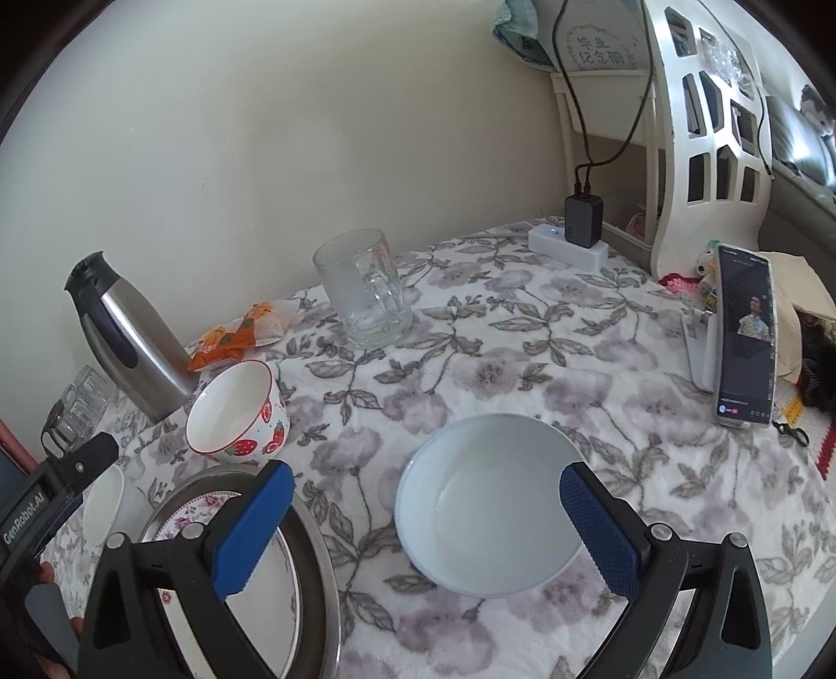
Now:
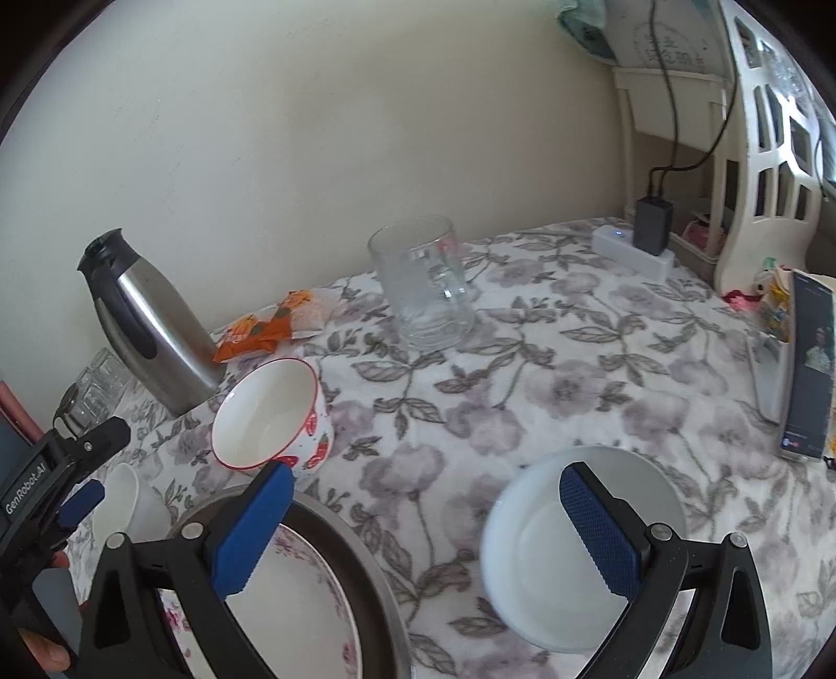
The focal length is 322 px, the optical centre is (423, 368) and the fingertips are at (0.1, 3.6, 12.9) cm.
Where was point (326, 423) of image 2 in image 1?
[281, 413]
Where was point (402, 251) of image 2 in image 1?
[339, 262]
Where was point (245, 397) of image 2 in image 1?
[214, 396]
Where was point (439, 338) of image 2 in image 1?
[380, 337]
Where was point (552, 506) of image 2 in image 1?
[466, 472]
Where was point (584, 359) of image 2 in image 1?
[509, 346]
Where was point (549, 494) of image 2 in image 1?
[462, 460]
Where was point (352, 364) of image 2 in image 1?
[306, 364]
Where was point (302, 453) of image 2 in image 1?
[260, 438]
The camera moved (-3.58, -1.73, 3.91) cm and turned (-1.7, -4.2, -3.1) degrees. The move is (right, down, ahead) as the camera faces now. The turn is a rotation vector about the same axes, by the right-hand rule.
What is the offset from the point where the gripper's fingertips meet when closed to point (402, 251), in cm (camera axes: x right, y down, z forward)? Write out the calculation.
Same point in image 1: (339, 262)
Lens distortion: too large to triangulate
Estimated depth ≈ 25.2 cm
Right of the camera ≈ -1.8 cm
Down from the camera ≈ -9.6 cm
From the fingertips = (right, down, depth) - fingertips = (-1.8, -9.6, 25.2) - (0.1, 3.6, 12.9) = (-1.9, -13.2, 12.3) cm
Would closing now pinch that exact spot? no
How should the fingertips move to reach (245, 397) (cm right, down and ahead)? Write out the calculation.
Same point in image 1: (214, 396)
Lens distortion: noticeable, but triangulation still works here
Corrected for the turn = (214, 396) rotated by (1.7, 4.2, 3.1) degrees = (245, 375)
Parallax in y = 375 - 397 = -22 px
Pixels from centre = 375 - 368 = 7 px
Depth = (focal length * move down - pixels from centre * move ahead) / parallax = (322 * (-1.73) - 7 * 3.91) / (-22) = (-557.06 - 27.37) / (-22) = -584.43 / (-22) = 26.6 cm
Right of the camera ≈ -16.6 cm
Down from the camera ≈ 2.7 cm
From the fingertips = (right, down, depth) - fingertips = (-16.6, 2.7, 26.6) - (0.1, 3.6, 12.9) = (-16.7, -0.9, 13.7) cm
Would closing now pinch that exact spot? no
